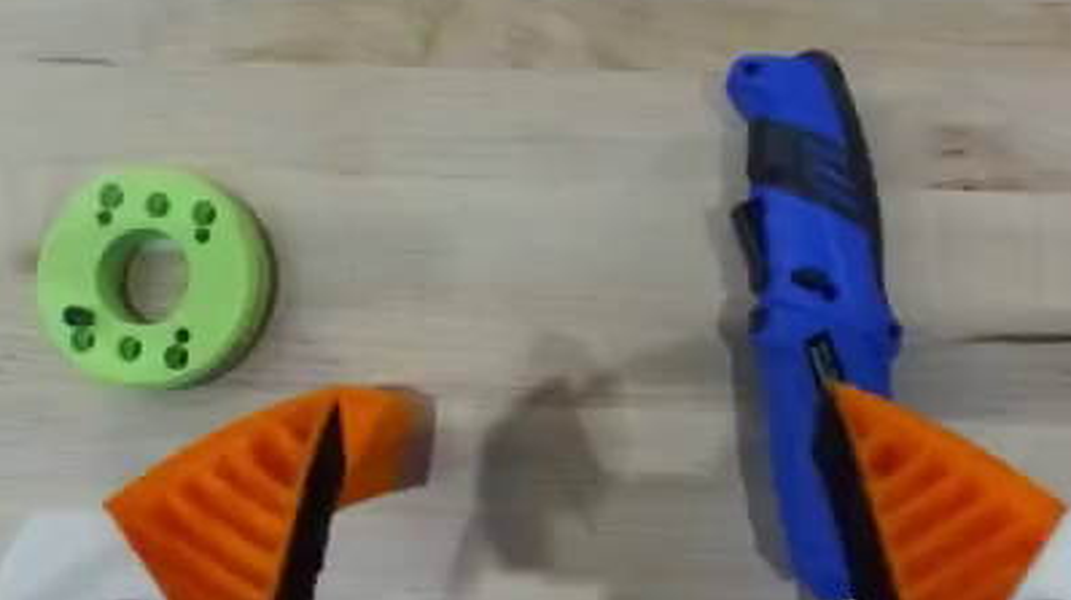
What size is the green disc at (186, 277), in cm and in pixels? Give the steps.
Real size: about 9.1 cm
Endpoints: (39, 277), (275, 277)
Size in pixels = 275 - 39 = 236 px
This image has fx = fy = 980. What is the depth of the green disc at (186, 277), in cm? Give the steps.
Depth = focal length * real size / size in pixels = 980 * 9.1 / 236 = 37.8 cm
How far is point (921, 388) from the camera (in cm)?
38.6
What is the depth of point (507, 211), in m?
0.399
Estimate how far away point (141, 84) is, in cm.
41.1
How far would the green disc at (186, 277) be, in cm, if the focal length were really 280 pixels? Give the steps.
Depth = focal length * real size / size in pixels = 280 * 9.1 / 236 = 10.8 cm
